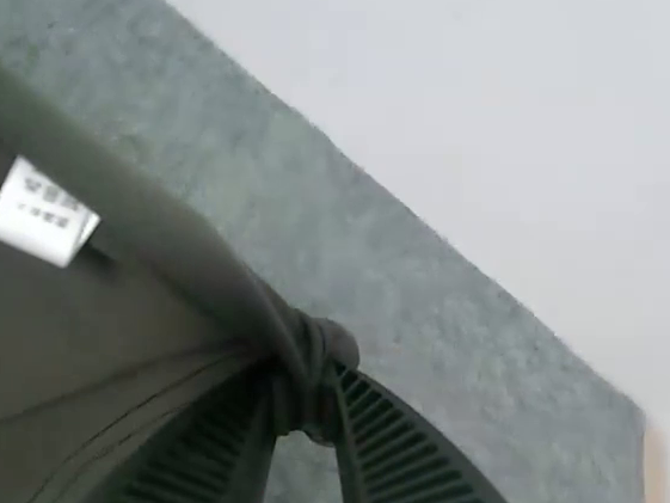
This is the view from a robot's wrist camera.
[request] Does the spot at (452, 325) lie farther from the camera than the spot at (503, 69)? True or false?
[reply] true
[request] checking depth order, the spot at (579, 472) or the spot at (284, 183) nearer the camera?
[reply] spot at (284, 183)
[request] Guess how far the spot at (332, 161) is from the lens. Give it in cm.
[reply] 35.3
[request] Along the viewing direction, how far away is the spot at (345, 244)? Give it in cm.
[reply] 33.7
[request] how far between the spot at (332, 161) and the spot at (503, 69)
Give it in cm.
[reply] 11.8
